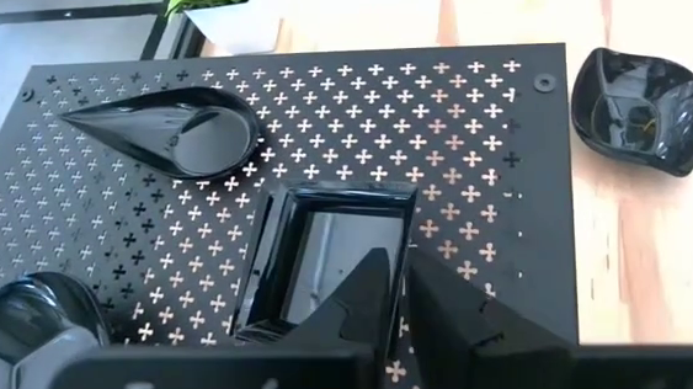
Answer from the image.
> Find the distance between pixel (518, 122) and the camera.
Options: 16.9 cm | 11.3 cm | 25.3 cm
16.9 cm
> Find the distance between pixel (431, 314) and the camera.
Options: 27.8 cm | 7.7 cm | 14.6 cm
7.7 cm
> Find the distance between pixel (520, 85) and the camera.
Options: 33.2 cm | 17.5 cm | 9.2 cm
17.5 cm
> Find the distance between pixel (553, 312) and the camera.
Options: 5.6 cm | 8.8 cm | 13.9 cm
13.9 cm
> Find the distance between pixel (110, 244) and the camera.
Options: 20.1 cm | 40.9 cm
20.1 cm
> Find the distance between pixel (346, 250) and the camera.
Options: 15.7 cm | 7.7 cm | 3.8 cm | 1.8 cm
15.7 cm
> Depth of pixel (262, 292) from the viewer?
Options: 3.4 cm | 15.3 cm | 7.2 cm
15.3 cm
